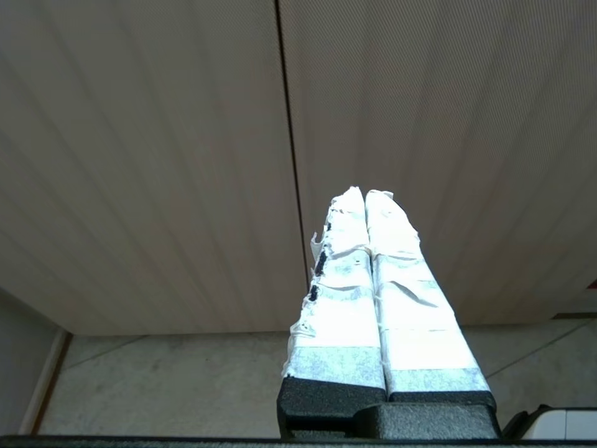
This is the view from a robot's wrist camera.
dist the pale tiled floor near 181,386 to pixel 321,140:
54.4 centimeters
dist pixel 18,365 to pixel 476,28:
75.8 centimeters
dist pixel 28,247 to pixel 60,219:
8.4 centimeters
dist pixel 241,424 to pixel 269,400:
5.6 centimeters
